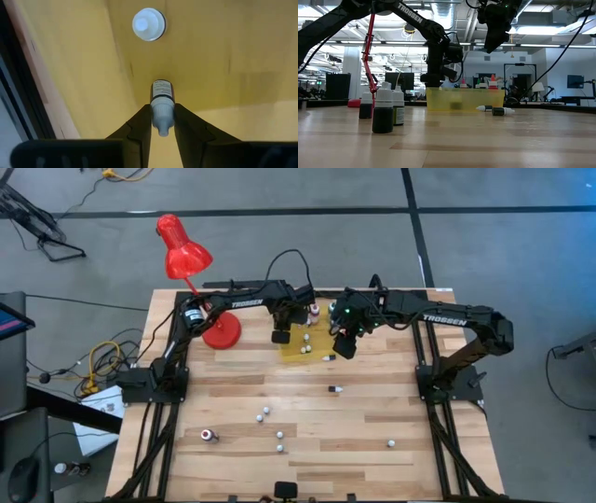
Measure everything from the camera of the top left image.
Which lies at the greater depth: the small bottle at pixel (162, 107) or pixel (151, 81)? pixel (151, 81)
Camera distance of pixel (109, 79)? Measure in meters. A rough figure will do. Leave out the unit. 0.14
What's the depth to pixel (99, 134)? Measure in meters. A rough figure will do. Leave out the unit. 0.16
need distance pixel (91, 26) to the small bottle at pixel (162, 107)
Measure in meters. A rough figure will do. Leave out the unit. 0.08
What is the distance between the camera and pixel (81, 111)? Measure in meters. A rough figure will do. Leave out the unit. 0.16
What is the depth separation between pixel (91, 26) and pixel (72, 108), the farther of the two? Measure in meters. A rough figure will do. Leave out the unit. 0.04
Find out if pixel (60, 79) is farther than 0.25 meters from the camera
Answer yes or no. No.
